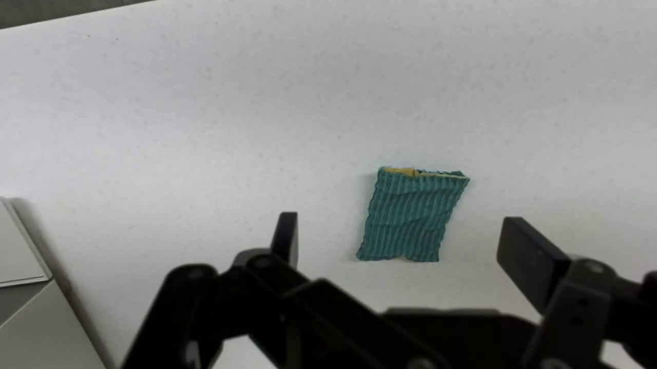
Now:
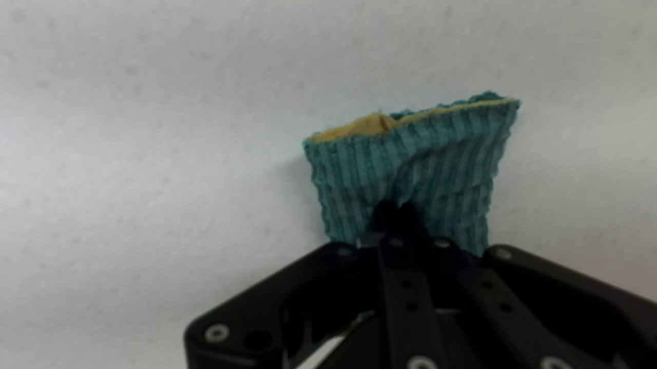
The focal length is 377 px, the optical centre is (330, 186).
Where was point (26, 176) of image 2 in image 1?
[148, 108]
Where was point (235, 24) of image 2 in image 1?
[261, 53]
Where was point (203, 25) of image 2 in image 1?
[246, 51]
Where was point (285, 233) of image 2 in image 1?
[270, 158]
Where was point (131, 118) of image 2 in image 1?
[204, 88]
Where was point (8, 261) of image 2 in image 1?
[128, 150]
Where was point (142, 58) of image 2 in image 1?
[215, 61]
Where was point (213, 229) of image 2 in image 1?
[234, 150]
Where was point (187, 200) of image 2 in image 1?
[224, 133]
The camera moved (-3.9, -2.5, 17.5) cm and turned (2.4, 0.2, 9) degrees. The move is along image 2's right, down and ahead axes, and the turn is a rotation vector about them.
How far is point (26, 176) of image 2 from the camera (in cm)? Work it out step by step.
In image 1: (148, 108)
Lens distortion: small
Corrected for the turn = (148, 108) rotated by (-2.4, -0.2, -9) degrees = (139, 153)
Disparity in x = 139 - 26 = 113 px
Pixels from centre = 139 - 330 = -191 px
Depth = (focal length * move right - pixels from centre * move ahead) / disparity = (377 * (-3.9) - (-191) * 17.5) / 113 = (-1470.3 - (-3342.5)) / 113 = 1872.2 / 113 = 16.6 cm
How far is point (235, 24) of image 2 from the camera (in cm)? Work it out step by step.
In image 1: (261, 53)
Lens distortion: small
Corrected for the turn = (261, 53) rotated by (-2.4, -0.2, -9) degrees = (242, 83)
Disparity in y = 83 - 24 = 59 px
Pixels from centre = 83 - 186 = -103 px
Depth = (focal length * move down - pixels from centre * move ahead) / disparity = (377 * (-2.5) - (-103) * 17.5) / 59 = (-942.5 - (-1802.5)) / 59 = 860 / 59 = 14.6 cm
